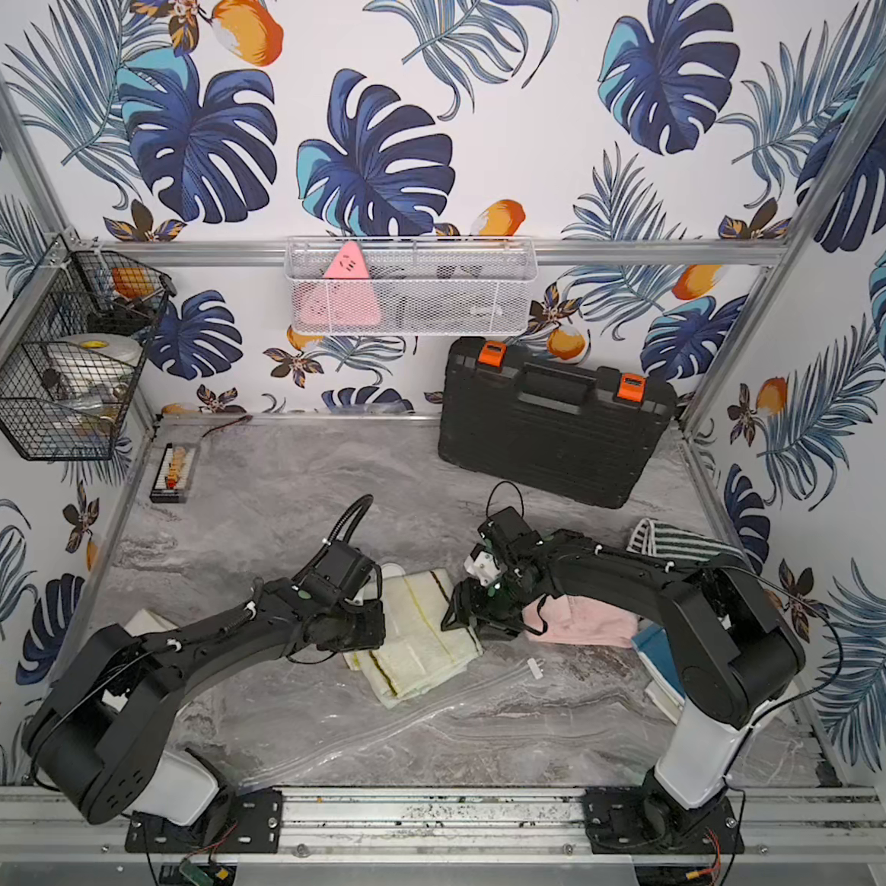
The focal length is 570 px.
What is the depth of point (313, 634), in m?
0.652
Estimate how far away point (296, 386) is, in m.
1.221
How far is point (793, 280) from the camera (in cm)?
97.0
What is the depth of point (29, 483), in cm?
79.5
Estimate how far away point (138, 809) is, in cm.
53.9
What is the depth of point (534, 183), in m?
0.881
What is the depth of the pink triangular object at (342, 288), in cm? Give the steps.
Actual size ≈ 13.1 cm
Edge pixels: (342, 245), (342, 330)
Apparent size = 330 − 245 = 85 px
Distance from the camera = focal length × actual size ÷ apparent size = 570 × 13.1 ÷ 85 = 87.8 cm
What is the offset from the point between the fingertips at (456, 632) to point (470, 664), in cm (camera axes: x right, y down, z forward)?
1.7, 4.0, -3.4
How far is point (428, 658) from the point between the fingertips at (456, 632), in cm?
7.2
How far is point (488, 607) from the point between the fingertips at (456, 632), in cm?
11.0
